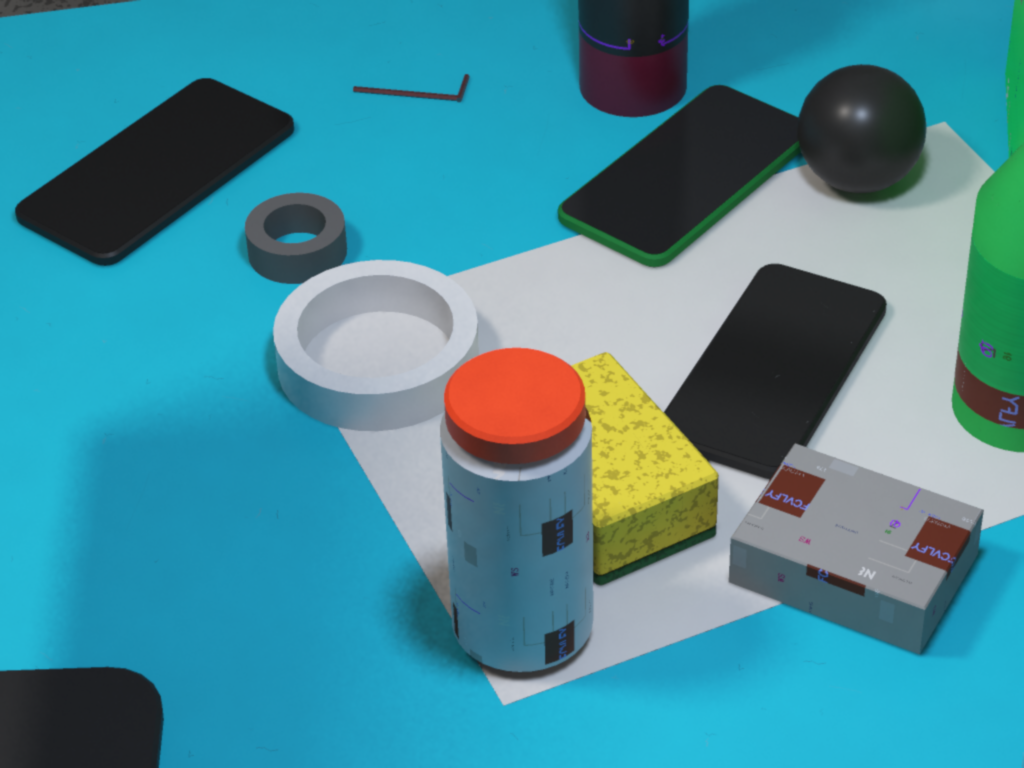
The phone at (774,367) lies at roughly 122 cm from the camera.
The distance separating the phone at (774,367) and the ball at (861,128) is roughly 15 cm.
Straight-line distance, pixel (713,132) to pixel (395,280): 21 cm.
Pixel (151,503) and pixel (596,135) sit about 35 cm from each other.
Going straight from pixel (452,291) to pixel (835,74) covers 23 cm.
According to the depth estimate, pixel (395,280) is 125 cm from the camera.
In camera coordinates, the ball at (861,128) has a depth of 128 cm.
